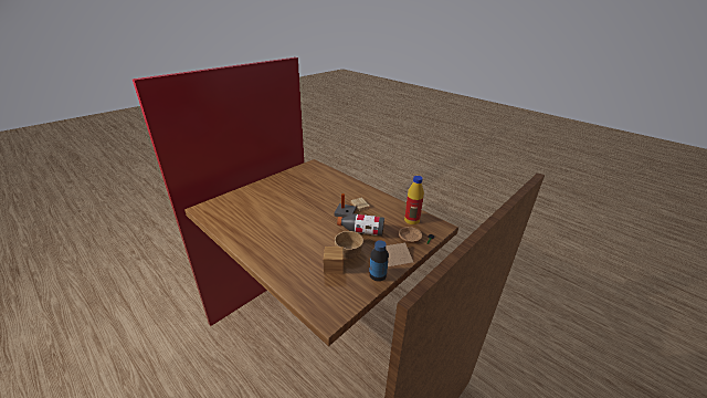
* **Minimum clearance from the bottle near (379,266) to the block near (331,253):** 75 millimetres
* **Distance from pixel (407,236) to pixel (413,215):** 82 millimetres
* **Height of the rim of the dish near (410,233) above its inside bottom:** 11 millimetres
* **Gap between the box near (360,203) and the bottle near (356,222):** 87 millimetres
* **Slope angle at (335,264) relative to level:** 88°
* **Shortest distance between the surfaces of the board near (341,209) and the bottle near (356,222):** 35 millimetres
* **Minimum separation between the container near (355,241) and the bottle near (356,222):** 30 millimetres
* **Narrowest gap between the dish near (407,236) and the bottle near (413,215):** 34 millimetres
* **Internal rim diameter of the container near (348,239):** 82 millimetres
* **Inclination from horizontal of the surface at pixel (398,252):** 15°
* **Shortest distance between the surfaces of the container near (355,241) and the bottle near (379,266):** 65 millimetres
